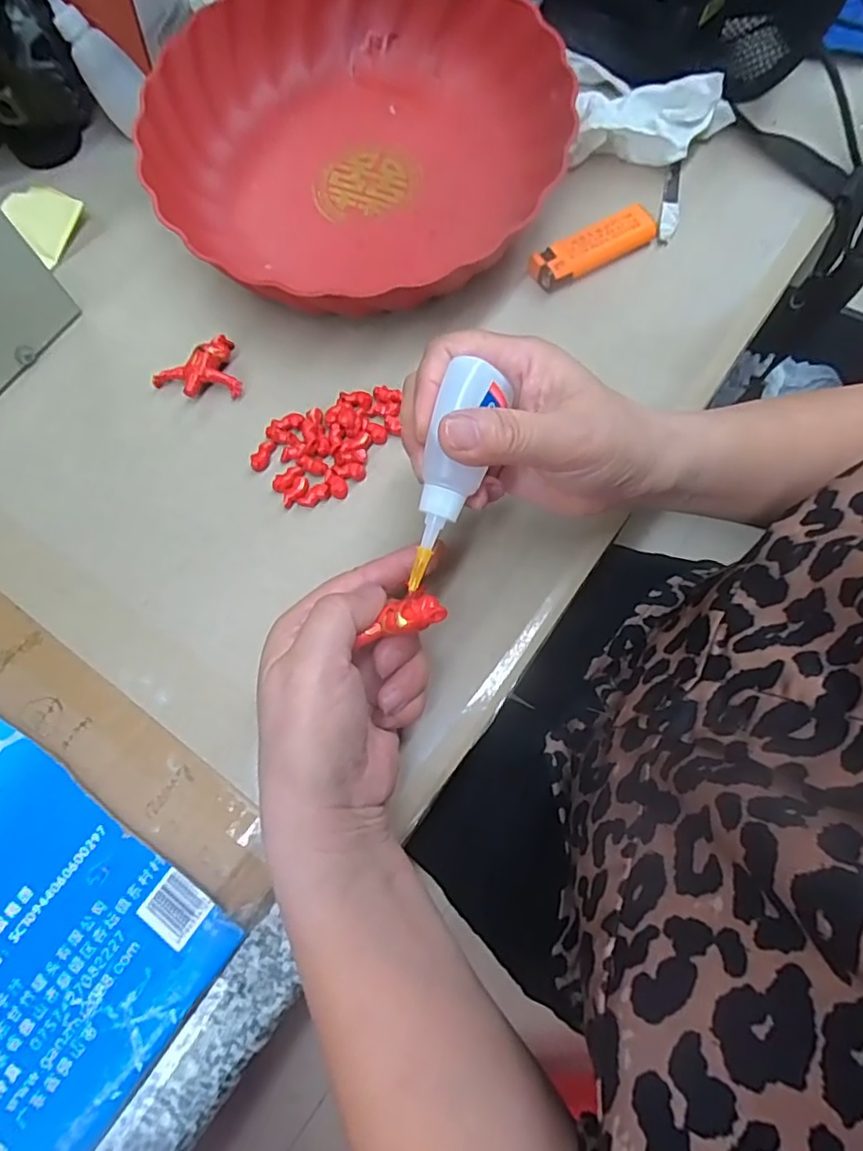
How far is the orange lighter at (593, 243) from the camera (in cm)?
36.2
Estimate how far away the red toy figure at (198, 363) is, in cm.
33.7
